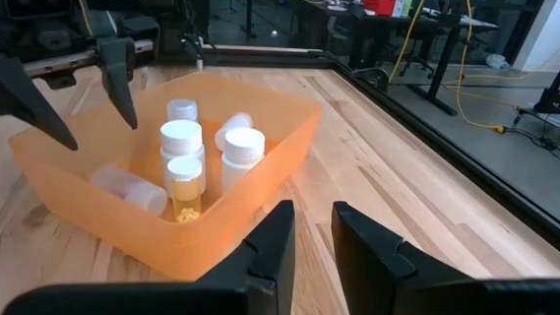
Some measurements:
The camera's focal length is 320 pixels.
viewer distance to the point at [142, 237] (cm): 22.3
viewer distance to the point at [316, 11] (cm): 246.1
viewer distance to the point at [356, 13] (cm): 235.1
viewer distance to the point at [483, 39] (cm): 413.5
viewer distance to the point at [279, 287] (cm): 6.3
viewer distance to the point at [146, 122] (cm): 37.8
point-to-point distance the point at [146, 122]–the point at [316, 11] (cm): 239.3
